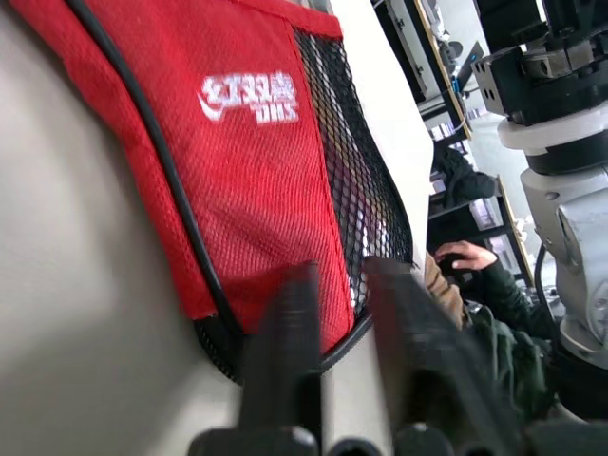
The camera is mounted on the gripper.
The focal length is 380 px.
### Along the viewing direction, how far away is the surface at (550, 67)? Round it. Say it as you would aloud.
Fifteen centimetres

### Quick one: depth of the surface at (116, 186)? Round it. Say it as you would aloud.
Ten centimetres

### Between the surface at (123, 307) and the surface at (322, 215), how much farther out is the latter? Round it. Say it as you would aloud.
Three centimetres

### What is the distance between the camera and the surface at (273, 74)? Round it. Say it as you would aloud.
Thirteen centimetres

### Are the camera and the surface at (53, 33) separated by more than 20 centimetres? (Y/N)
N

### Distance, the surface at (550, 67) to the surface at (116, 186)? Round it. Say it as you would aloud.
Seventeen centimetres

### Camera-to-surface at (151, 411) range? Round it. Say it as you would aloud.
Nine centimetres

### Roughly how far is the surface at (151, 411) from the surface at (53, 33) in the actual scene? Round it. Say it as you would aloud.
Nine centimetres

